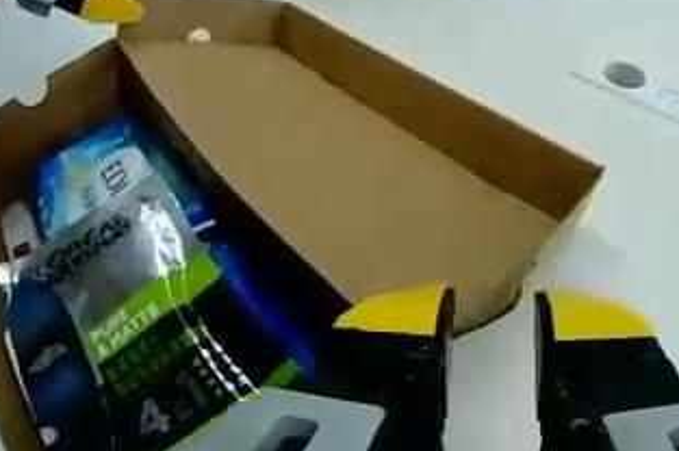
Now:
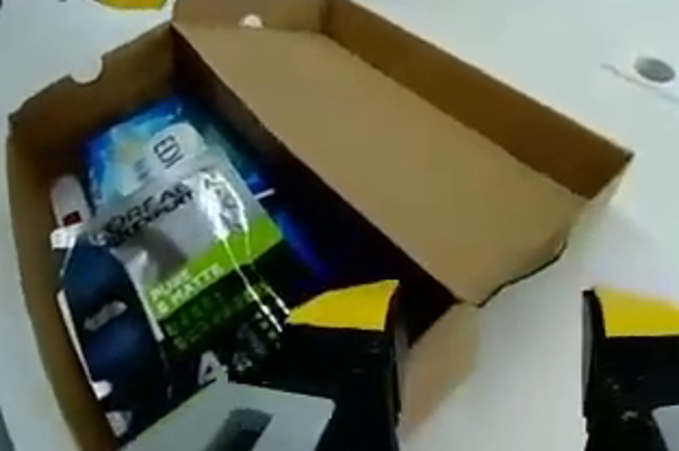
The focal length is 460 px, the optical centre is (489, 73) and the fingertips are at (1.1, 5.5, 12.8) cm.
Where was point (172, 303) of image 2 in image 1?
[111, 346]
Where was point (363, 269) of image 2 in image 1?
[302, 309]
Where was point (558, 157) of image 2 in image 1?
[522, 173]
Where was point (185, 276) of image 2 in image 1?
[122, 317]
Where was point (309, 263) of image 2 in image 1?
[247, 303]
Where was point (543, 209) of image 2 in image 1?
[507, 233]
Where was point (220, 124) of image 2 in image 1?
[165, 148]
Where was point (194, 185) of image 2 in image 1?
[133, 216]
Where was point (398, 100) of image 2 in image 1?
[352, 117]
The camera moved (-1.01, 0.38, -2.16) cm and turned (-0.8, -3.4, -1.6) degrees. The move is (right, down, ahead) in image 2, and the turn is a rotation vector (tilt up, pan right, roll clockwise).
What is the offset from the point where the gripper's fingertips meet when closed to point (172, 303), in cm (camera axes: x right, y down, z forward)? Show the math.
In image 1: (111, 346)
Lens distortion: too large to triangulate
Depth by eye ≈ 13.8 cm
Right of the camera ≈ -13.0 cm
Down from the camera ≈ 9.4 cm
Offset = (right, down, depth) - fingertips = (-13.0, 9.4, 13.8) - (1.1, 5.5, 12.8) = (-14.1, 3.9, 1.0) cm
Is that point where the fingertips would close? no
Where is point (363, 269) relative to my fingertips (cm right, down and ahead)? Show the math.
In image 1: (302, 309)
Lens distortion: too large to triangulate
Depth by eye ≈ 17.6 cm
Right of the camera ≈ -5.3 cm
Down from the camera ≈ 8.3 cm
Offset = (right, down, depth) - fingertips = (-5.3, 8.3, 17.6) - (1.1, 5.5, 12.8) = (-6.4, 2.8, 4.8) cm
Is that point where the fingertips would close? no
